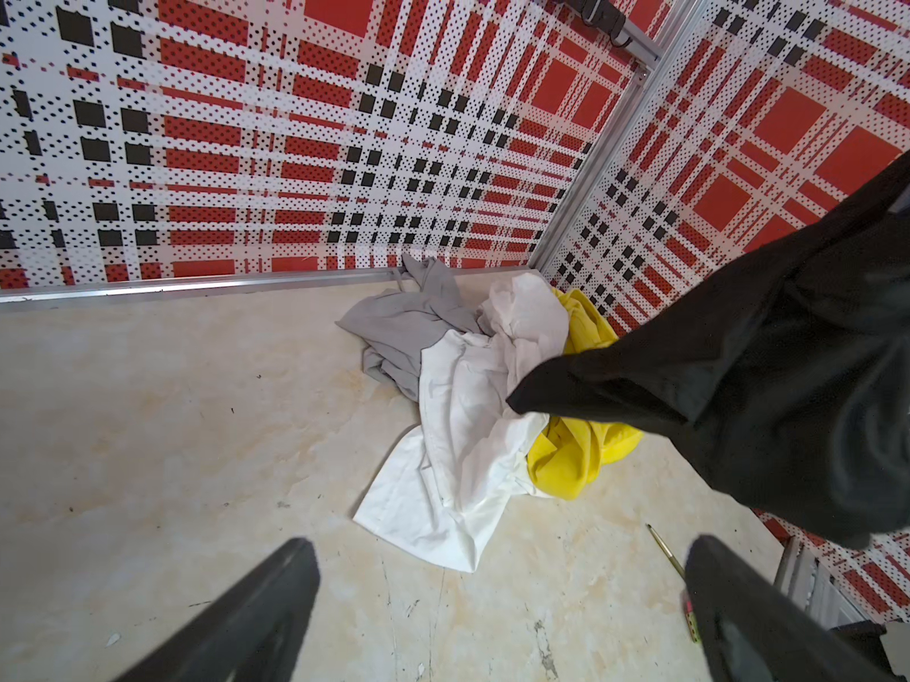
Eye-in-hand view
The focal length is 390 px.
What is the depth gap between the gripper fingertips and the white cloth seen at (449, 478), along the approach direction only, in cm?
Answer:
Approx. 28 cm.
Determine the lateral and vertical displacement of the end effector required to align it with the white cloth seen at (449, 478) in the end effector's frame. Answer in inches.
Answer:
Left 2 in, down 10 in.
